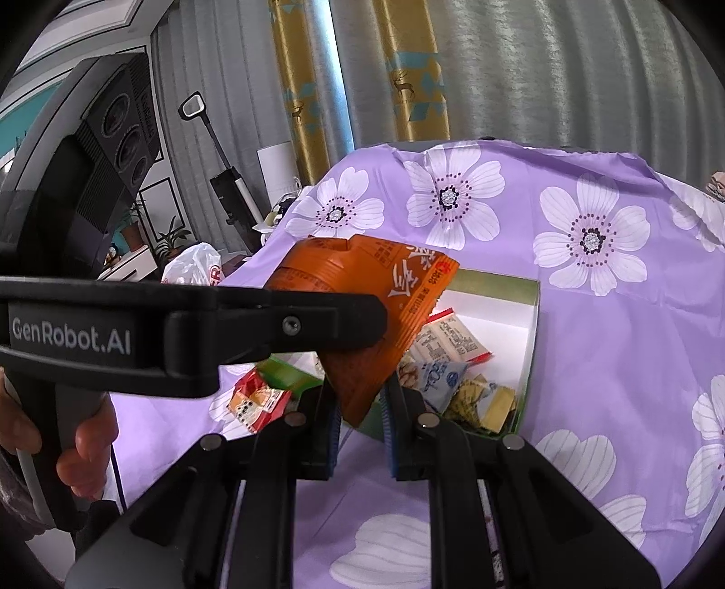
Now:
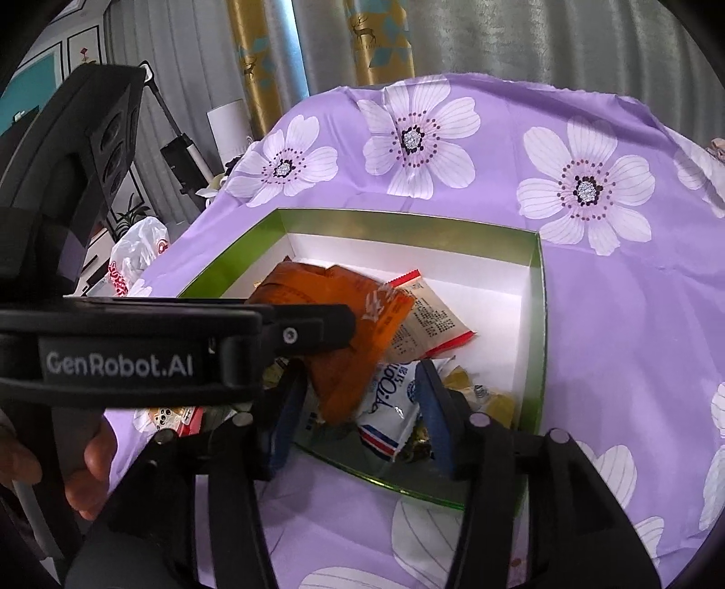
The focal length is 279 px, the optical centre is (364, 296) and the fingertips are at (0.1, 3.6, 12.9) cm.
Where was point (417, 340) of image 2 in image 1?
[450, 356]
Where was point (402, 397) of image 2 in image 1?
[443, 382]
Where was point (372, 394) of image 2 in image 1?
[425, 380]
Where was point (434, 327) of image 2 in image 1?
[463, 348]
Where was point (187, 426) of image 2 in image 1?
[269, 414]
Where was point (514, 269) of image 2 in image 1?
[524, 308]
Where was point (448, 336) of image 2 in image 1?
[473, 355]
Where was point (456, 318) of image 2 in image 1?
[479, 343]
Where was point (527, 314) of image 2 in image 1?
[530, 340]
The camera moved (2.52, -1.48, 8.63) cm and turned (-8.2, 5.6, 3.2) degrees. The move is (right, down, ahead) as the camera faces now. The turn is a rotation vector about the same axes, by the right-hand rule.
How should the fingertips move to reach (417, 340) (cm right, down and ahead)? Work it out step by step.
In image 1: (450, 356)
Lens distortion: too large to triangulate
Estimated depth ≈ 20.8 cm
Right of the camera ≈ 4.1 cm
Down from the camera ≈ 3.4 cm
From the fingertips = (right, down, depth) − fingertips = (4.1, 3.4, 20.8) − (0.1, 3.6, 12.9) = (4.0, -0.2, 7.9) cm
Between the fingers? no
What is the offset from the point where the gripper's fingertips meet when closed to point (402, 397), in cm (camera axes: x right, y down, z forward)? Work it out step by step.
In image 1: (443, 382)
Lens distortion: small
Without the rotation = (443, 382) rotated by (8.2, -5.6, -3.2) degrees = (416, 335)
Disparity in y = 335 − 397 = -62 px
Pixels from centre = 335 − 296 = 39 px
Depth = (focal length × move down − pixels from centre × move ahead) / disparity = (279 × (-1.48) − 39 × 8.63) / (-62) = (-412.92 − 336.57) / (-62) = -749.49 / (-62) = 12.1 cm
Right of the camera ≈ 1.7 cm
Down from the camera ≈ 4.6 cm
From the fingertips = (right, down, depth) − fingertips = (1.7, 4.6, 12.1) − (0.1, 3.6, 12.9) = (1.6, 1.0, -0.8) cm
Between the fingers? yes
